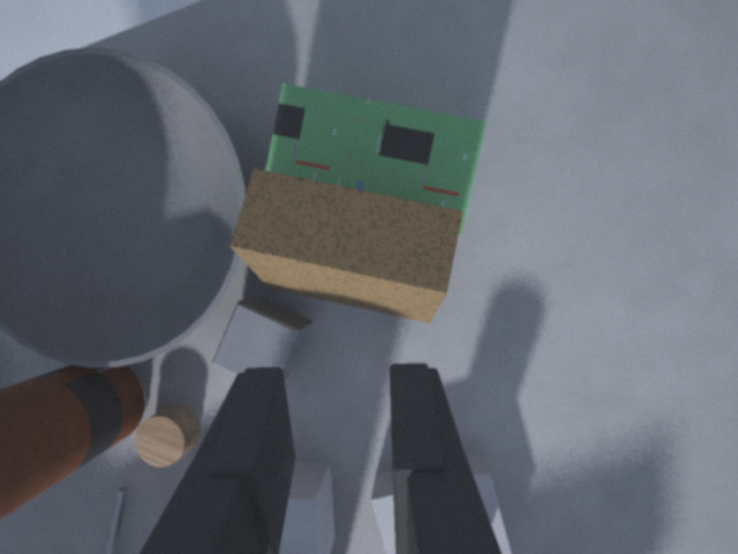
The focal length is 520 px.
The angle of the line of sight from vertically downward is 6 degrees.
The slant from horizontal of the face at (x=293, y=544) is 0 degrees.
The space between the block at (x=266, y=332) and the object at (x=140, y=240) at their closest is 0.9 cm.
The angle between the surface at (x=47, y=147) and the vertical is 47 degrees.
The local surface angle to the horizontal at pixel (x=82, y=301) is 43 degrees.
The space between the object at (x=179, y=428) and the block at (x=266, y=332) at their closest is 4.6 cm.
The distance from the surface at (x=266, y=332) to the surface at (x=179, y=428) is 8.2 cm.
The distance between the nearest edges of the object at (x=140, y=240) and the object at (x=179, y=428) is 4.2 cm.
